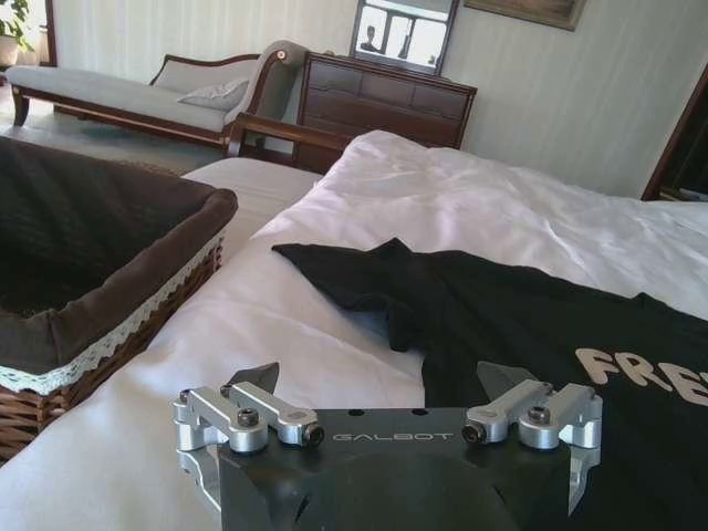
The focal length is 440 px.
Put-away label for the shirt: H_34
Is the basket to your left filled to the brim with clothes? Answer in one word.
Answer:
No
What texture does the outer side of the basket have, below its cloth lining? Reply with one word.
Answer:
Woven
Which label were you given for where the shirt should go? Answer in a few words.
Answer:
Label H_34
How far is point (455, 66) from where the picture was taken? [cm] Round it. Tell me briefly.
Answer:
304 cm, roughly.
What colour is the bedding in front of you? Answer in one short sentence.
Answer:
The bedding is white.
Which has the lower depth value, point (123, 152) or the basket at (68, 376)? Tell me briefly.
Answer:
The basket at (68, 376) is nearer the lens.
